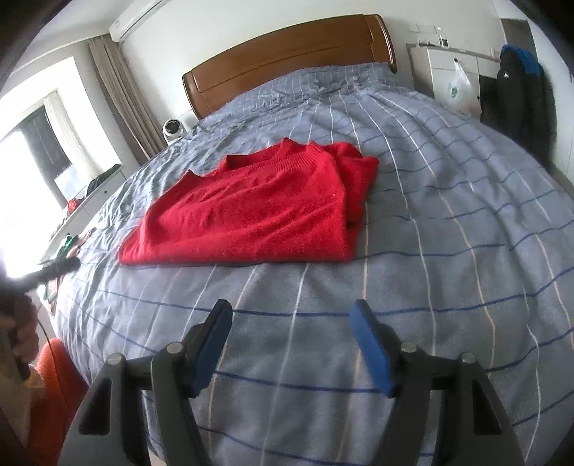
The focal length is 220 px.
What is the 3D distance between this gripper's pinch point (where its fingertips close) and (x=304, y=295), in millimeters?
40

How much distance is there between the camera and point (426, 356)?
2.52 inches

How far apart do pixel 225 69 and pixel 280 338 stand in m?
2.090

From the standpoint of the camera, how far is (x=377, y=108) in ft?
1.556

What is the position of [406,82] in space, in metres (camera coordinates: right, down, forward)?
(0.969, -1.349, 1.270)

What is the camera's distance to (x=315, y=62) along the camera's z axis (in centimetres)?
124.8

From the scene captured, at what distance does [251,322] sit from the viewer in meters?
0.162

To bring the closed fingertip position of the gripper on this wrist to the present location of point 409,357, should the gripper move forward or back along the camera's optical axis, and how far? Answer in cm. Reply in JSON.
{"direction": "back", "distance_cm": 6.4}

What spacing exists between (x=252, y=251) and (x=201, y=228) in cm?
9.6

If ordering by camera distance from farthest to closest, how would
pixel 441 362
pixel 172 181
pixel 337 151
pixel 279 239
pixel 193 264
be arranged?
pixel 172 181, pixel 337 151, pixel 193 264, pixel 279 239, pixel 441 362

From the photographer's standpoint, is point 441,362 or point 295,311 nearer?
point 441,362

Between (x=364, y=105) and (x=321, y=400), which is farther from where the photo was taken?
(x=364, y=105)

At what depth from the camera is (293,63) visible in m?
1.286

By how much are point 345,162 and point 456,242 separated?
167mm

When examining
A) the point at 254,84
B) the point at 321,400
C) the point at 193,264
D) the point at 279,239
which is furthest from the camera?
the point at 254,84

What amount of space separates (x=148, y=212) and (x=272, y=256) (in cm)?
27.2

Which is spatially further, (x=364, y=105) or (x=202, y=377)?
(x=364, y=105)

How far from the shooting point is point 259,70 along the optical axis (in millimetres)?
1371

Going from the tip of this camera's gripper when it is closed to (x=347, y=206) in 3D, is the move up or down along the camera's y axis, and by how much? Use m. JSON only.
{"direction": "up", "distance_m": 0.074}

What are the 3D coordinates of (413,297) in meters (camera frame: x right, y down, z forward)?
(0.088, 0.038, 0.138)

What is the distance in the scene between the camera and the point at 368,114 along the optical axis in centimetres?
45.1

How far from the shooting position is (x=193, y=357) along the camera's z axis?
2.69 inches

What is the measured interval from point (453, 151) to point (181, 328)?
422mm

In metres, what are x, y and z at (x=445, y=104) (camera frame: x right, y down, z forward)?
(1.051, -0.948, 0.976)

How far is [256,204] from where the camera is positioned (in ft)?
0.853

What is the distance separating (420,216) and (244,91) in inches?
75.37

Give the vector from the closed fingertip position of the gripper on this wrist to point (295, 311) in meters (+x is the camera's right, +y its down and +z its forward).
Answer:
(0.003, 0.013, 0.030)
